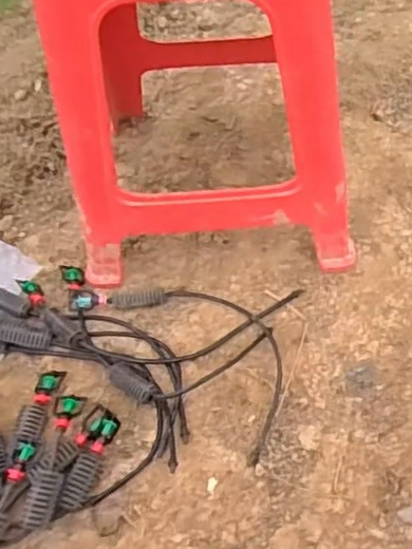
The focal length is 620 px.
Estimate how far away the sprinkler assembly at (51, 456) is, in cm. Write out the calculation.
Endpoints: (77, 396), (29, 529)
Actual size ≈ 15.5 cm
Size in the image = √((77 − 29)² + (529 − 396)²) = 141 px
Distance = focal length × actual size / size in the image = 620 × 15.5 / 141 = 68.2 cm
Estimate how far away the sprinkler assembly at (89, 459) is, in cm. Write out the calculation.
Endpoints: (111, 411), (67, 512)
Actual size ≈ 12.2 cm
Size in the image = √((111 − 67)² + (512 − 411)²) = 110 px
Distance = focal length × actual size / size in the image = 620 × 12.2 / 110 = 68.8 cm
